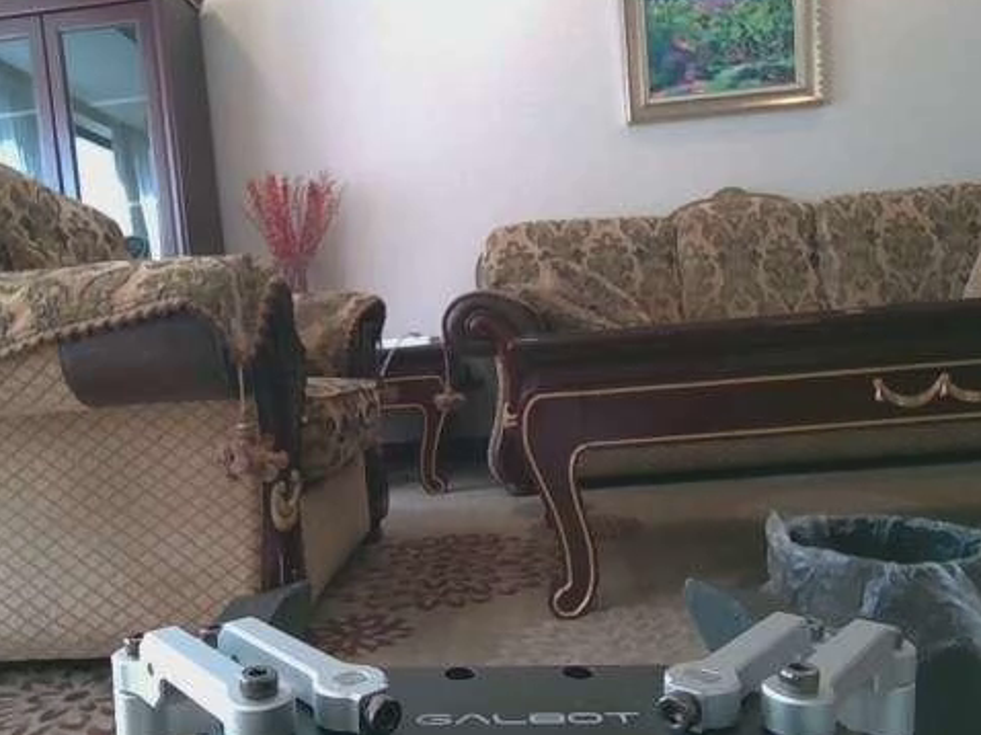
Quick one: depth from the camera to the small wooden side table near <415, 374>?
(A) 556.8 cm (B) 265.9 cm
B
